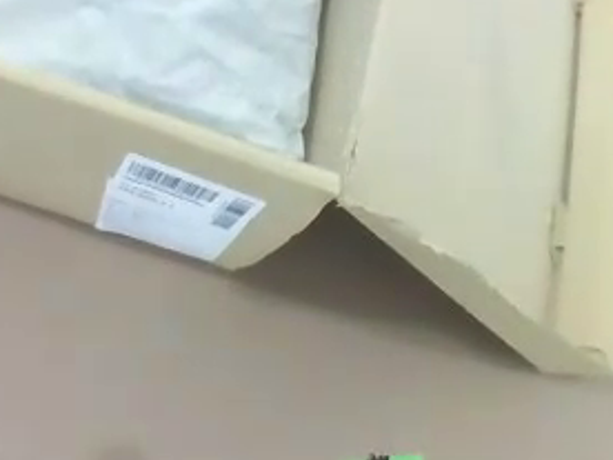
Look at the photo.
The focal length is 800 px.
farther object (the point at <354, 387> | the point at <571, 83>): point at <571, 83>
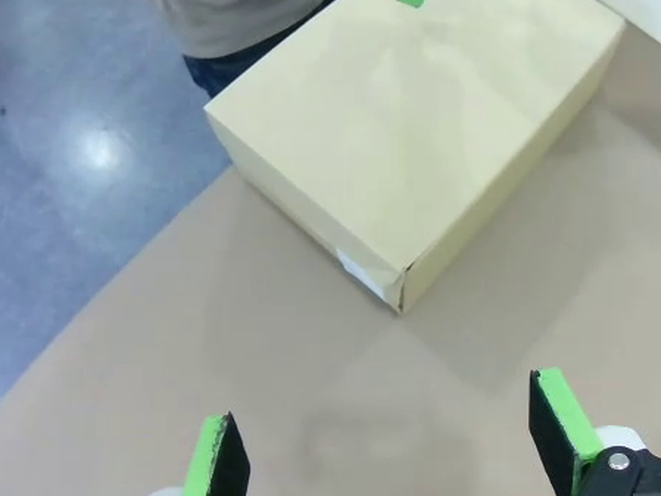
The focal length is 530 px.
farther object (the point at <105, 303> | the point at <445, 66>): point at <105, 303>
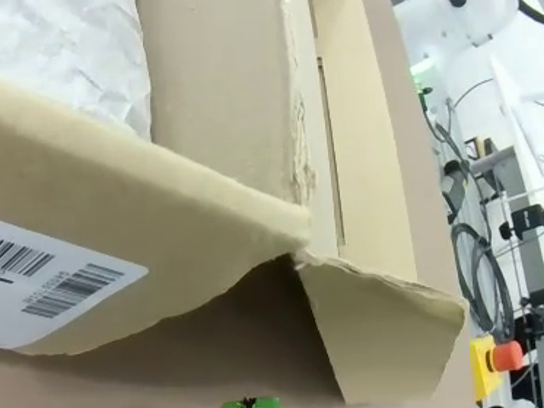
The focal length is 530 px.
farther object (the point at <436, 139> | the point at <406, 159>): point at <436, 139>
